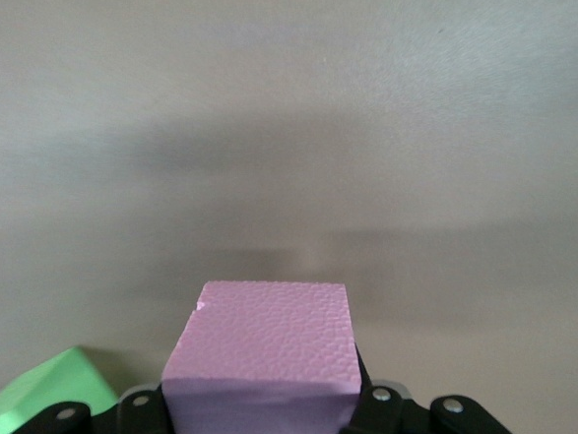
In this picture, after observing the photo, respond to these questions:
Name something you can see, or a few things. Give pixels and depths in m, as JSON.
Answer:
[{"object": "green block", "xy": [42, 397], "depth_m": 0.240}, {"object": "pink cube", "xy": [260, 370], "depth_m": 0.112}]

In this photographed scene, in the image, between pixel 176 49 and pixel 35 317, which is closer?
pixel 176 49

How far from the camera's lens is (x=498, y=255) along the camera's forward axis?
0.222 metres

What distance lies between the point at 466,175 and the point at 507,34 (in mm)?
74

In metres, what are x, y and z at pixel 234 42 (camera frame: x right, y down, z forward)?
(-0.029, -0.095, 0.207)

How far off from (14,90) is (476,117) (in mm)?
268

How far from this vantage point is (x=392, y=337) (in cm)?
24.5

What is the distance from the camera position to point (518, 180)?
20.9 centimetres

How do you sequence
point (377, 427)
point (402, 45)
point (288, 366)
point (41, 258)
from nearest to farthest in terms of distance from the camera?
point (377, 427) < point (288, 366) < point (402, 45) < point (41, 258)

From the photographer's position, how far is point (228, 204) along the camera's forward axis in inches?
9.19

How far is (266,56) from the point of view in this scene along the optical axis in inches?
8.17

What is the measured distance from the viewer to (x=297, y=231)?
0.765 feet

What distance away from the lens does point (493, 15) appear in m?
0.189

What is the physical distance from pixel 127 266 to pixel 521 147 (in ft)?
0.819

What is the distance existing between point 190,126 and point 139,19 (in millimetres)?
63

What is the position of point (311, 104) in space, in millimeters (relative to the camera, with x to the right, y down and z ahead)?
(13, -62, 211)

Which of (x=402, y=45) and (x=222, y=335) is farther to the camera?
(x=402, y=45)

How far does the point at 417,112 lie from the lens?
20.6 cm
